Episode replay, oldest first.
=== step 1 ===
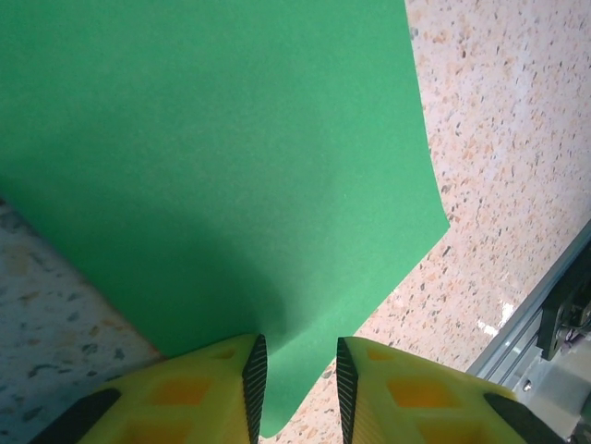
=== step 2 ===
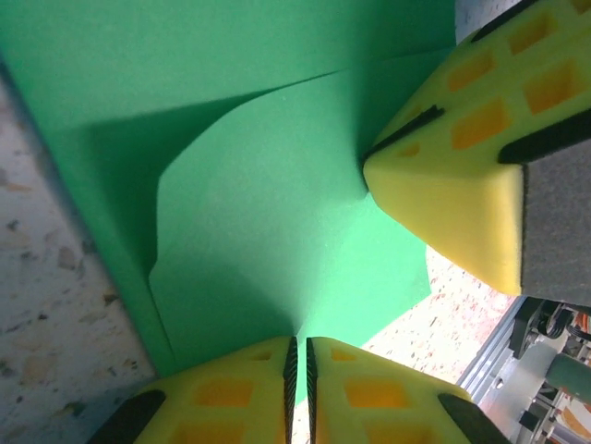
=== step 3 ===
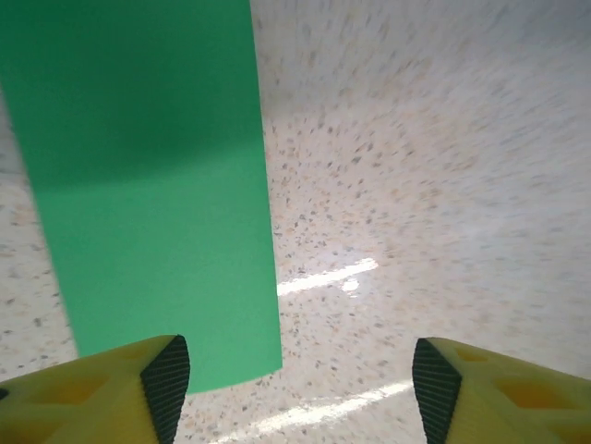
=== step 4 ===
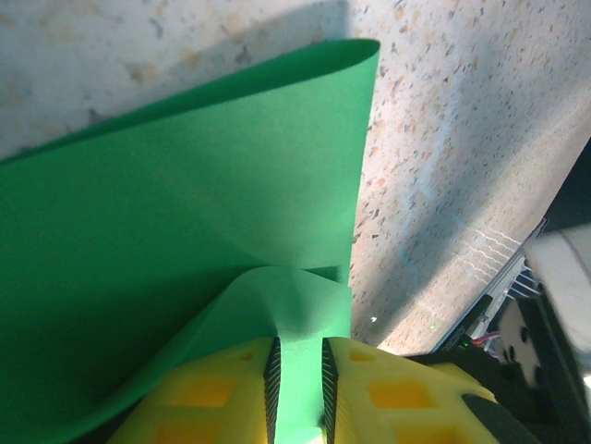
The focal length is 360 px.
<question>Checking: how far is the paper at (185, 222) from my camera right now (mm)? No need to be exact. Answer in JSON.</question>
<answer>{"value_mm": 56}</answer>
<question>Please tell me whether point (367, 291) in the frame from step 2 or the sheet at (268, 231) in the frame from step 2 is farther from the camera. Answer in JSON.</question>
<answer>{"value": "point (367, 291) in the frame from step 2"}</answer>
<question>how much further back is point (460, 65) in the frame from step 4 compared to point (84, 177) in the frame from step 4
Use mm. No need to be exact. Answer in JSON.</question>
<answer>{"value_mm": 56}</answer>
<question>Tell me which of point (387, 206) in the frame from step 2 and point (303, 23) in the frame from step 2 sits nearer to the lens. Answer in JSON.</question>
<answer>{"value": "point (303, 23) in the frame from step 2"}</answer>
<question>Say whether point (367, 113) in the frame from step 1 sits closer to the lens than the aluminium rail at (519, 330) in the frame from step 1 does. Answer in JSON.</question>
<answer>{"value": true}</answer>
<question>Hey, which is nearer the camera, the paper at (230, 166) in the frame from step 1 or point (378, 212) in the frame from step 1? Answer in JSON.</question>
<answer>{"value": "paper at (230, 166) in the frame from step 1"}</answer>
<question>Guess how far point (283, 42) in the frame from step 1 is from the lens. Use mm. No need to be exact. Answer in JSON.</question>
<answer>{"value_mm": 73}</answer>
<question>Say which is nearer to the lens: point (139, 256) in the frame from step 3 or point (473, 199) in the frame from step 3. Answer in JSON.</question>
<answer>{"value": "point (139, 256) in the frame from step 3"}</answer>
